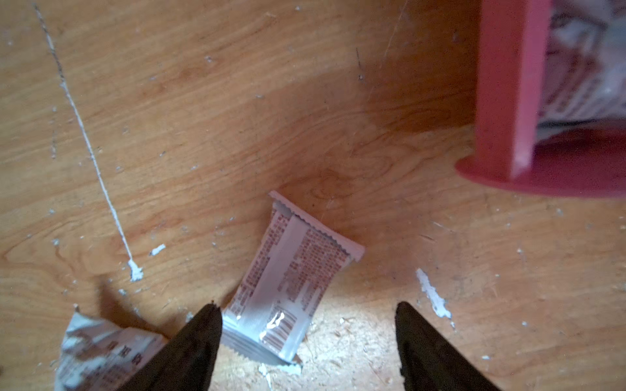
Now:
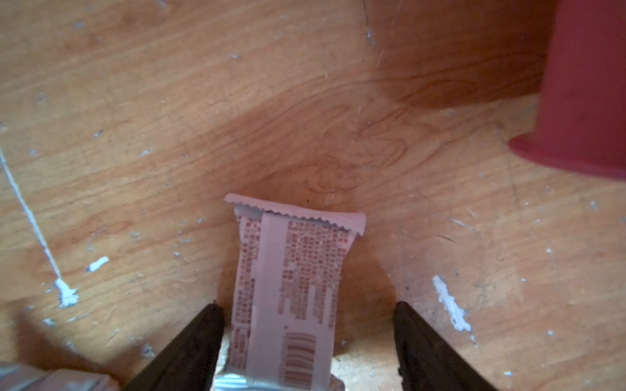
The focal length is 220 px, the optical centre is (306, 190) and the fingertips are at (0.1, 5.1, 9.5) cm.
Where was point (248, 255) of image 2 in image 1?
[271, 239]
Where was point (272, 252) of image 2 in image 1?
[288, 245]
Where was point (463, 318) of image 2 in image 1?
[444, 306]
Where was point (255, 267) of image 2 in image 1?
[273, 250]
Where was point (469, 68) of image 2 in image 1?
[443, 99]
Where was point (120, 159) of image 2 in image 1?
[176, 172]
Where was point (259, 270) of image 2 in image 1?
[275, 254]
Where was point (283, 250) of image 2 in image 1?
[297, 247]
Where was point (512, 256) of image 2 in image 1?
[486, 254]
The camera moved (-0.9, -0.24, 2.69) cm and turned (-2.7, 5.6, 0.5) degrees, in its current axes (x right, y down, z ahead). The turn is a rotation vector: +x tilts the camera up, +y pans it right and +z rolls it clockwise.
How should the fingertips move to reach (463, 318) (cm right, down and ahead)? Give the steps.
Match in image 1: (444, 306)
Lens distortion: small
Corrected for the turn = (444, 306) rotated by (2.7, -5.6, -0.5) degrees = (414, 286)
Disparity in x = 414 - 463 = -49 px
Pixels from centre = 414 - 306 = 108 px
Depth = (focal length × move right - pixels from centre × move ahead) / disparity = (220 × (-0.9) - 108 × 2.69) / (-49) = (-198 - 290.52) / (-49) = -488.52 / (-49) = 10.0 cm
Right of the camera ≈ 7.2 cm
Down from the camera ≈ 5.4 cm
From the fingertips = (right, down, depth) - fingertips = (7.2, 5.4, 10.0) - (0.1, 5.1, 9.5) = (7.1, 0.3, 0.5) cm
Is that point where the fingertips would close? no
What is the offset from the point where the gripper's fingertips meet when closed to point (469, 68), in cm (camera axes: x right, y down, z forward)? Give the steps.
Match in image 1: (443, 99)
Lens distortion: small
Corrected for the turn = (443, 99) rotated by (2.7, -5.6, -0.5) degrees = (416, 91)
Disparity in x = 416 - 469 = -53 px
Pixels from centre = 416 - 306 = 110 px
Depth = (focal length × move right - pixels from centre × move ahead) / disparity = (220 × (-0.9) - 110 × 2.69) / (-53) = (-198 - 295.9) / (-53) = -493.9 / (-53) = 9.3 cm
Right of the camera ≈ 6.9 cm
Down from the camera ≈ -4.9 cm
From the fingertips = (right, down, depth) - fingertips = (6.9, -4.9, 9.3) - (0.1, 5.1, 9.5) = (6.8, -10.0, -0.2) cm
Is that point where the fingertips would close? no
